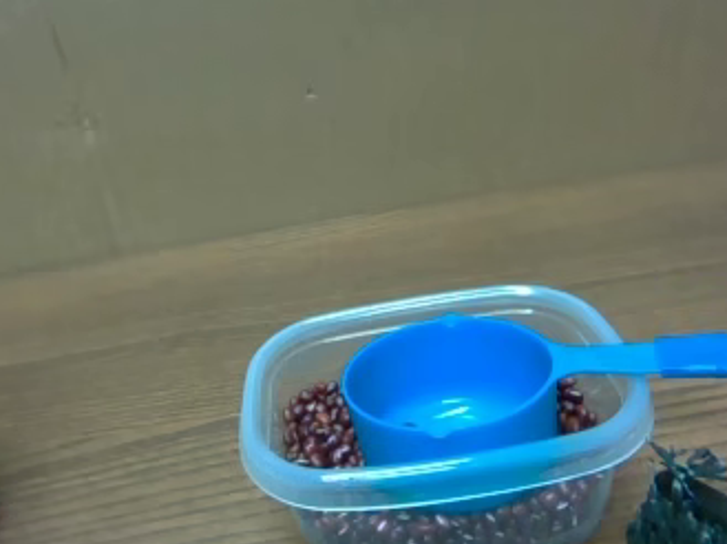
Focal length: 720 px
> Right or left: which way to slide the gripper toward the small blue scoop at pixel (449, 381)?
right
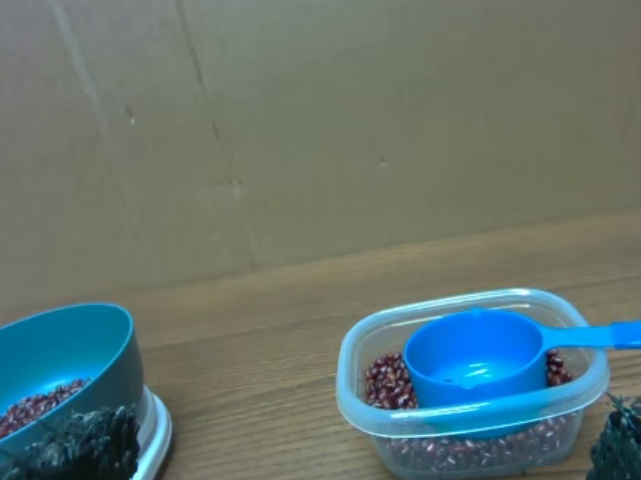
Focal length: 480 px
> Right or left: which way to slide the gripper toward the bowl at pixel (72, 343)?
left
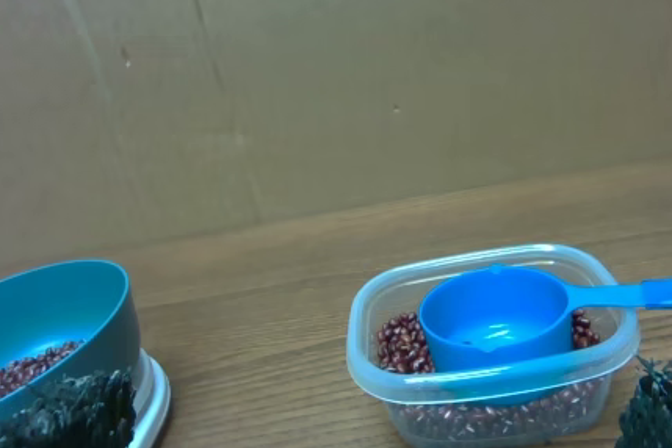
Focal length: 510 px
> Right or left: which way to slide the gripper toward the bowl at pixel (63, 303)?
left
